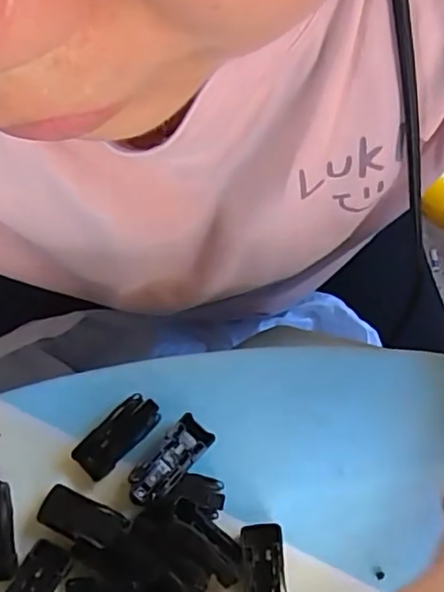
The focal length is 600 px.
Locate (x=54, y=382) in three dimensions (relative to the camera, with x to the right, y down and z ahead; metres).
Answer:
(-0.092, 0.048, 0.333)

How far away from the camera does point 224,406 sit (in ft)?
1.052

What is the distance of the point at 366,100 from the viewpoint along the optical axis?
0.777 feet

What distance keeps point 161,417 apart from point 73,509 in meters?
0.062

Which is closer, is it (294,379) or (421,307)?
(294,379)

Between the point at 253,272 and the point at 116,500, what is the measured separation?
0.462ft

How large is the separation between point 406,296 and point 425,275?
30 mm

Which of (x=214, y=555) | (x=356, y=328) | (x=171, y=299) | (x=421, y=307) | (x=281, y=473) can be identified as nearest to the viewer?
(x=214, y=555)

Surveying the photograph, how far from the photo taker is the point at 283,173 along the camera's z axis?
0.262 metres

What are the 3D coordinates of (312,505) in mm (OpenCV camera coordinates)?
(47, 109, 311)

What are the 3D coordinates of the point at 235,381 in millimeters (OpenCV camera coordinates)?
(7, 46, 325)

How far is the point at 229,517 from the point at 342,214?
16.5cm

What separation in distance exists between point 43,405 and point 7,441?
0.026 m

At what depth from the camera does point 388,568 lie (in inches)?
11.74

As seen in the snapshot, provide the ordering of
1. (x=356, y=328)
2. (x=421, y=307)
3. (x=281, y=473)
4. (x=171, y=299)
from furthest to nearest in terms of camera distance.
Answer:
(x=421, y=307), (x=356, y=328), (x=171, y=299), (x=281, y=473)

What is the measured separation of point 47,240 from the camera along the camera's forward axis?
323 millimetres

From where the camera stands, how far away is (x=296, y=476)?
12.38 inches

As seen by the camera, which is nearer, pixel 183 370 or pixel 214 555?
pixel 214 555

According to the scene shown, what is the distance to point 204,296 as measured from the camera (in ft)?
1.215

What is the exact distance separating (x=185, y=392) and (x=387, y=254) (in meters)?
0.383

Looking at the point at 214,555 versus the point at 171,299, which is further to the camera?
the point at 171,299

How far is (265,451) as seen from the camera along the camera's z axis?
31.6 cm

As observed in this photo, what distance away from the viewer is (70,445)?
0.320m
